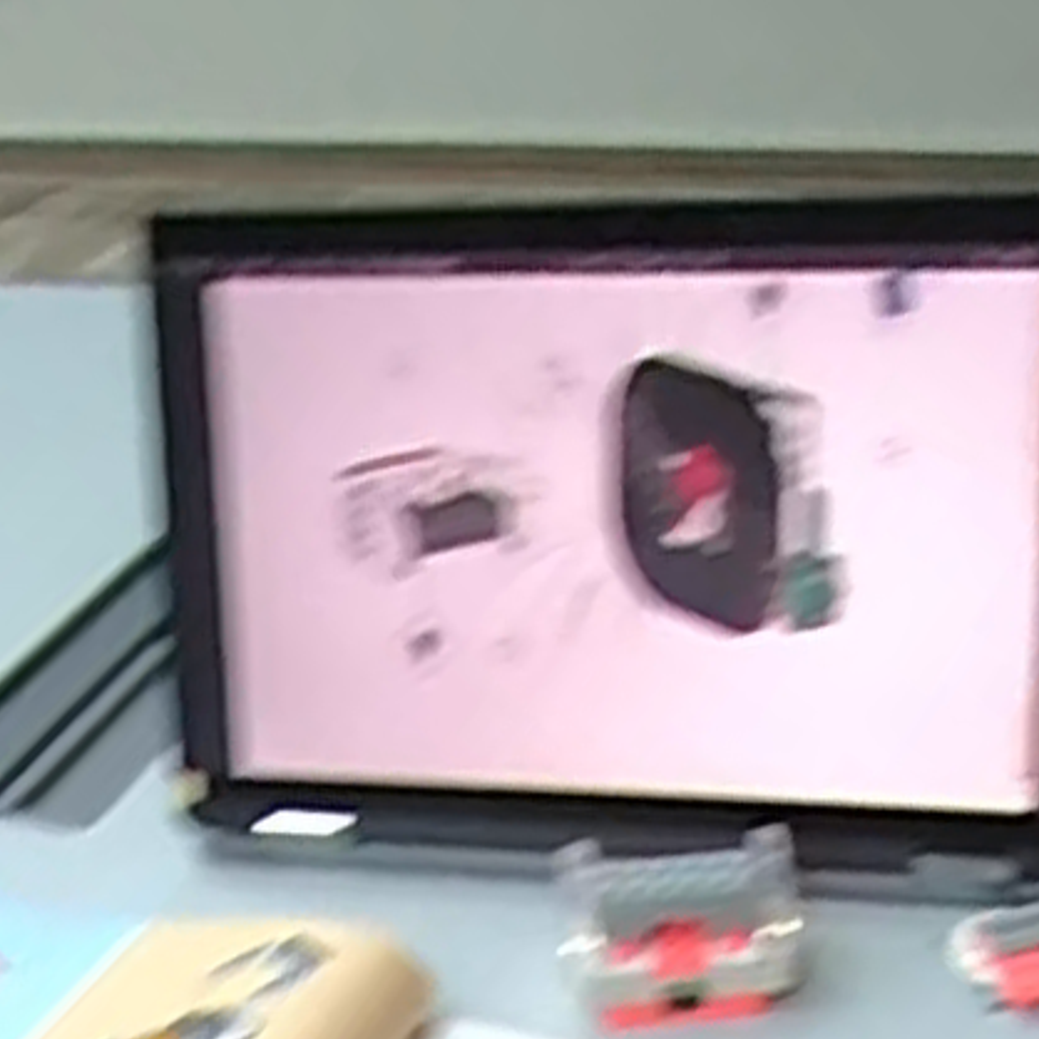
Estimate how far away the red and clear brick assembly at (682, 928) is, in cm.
50.2
